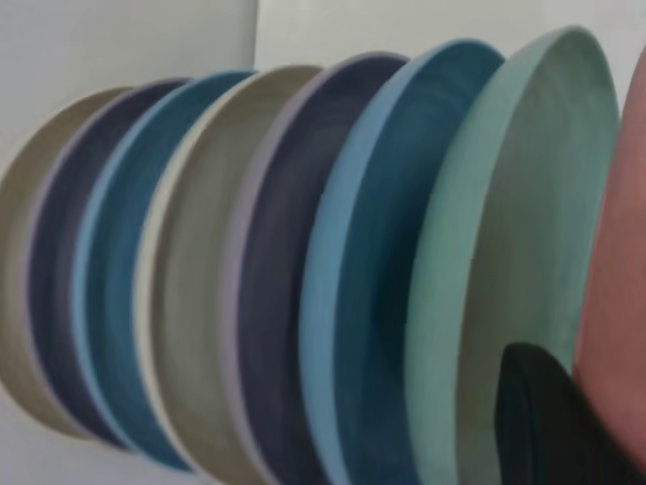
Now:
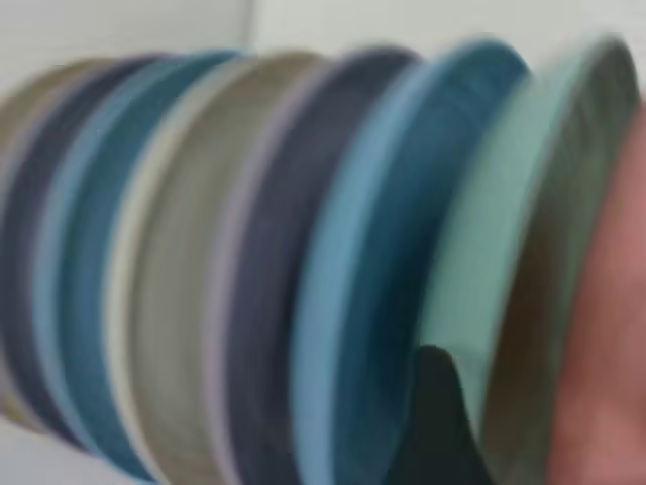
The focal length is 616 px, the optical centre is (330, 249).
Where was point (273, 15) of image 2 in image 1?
[268, 27]
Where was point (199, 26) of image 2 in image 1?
[200, 44]
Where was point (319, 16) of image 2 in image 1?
[311, 23]
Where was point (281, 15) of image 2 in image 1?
[275, 26]
